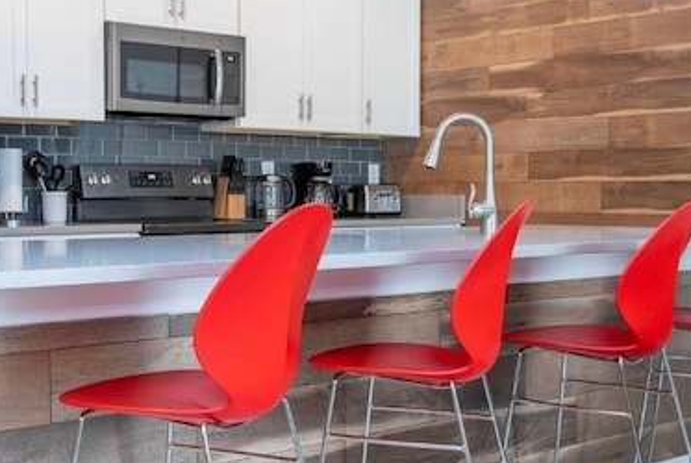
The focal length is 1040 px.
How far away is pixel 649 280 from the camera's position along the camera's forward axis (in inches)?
109

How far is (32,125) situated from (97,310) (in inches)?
101

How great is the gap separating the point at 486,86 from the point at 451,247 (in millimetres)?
3116

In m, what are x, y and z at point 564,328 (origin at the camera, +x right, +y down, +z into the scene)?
(0.61, 0.27, 2.99)

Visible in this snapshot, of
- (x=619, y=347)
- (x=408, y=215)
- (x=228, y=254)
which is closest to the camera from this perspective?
(x=228, y=254)

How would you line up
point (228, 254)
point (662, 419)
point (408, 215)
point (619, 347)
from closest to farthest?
1. point (228, 254)
2. point (619, 347)
3. point (662, 419)
4. point (408, 215)

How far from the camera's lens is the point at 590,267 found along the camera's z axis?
3.48 metres

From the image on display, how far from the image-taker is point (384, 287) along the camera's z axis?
9.21ft

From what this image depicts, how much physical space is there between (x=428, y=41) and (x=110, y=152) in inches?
77.2

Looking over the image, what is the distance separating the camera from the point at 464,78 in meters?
5.60

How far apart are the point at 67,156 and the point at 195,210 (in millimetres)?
689

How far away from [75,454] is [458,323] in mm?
854

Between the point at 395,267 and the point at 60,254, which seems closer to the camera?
the point at 60,254

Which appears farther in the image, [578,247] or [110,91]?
[110,91]

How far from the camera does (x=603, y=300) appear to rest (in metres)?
3.56

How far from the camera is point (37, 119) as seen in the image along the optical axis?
168 inches

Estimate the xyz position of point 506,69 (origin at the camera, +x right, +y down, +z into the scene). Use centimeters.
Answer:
(83, -84, 540)

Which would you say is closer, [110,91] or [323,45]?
[110,91]

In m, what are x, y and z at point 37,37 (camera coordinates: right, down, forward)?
(-1.28, -0.81, 4.21)

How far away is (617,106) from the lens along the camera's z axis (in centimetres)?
496

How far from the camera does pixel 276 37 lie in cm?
511

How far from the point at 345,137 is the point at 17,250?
3.74m

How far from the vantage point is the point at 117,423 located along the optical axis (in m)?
2.25
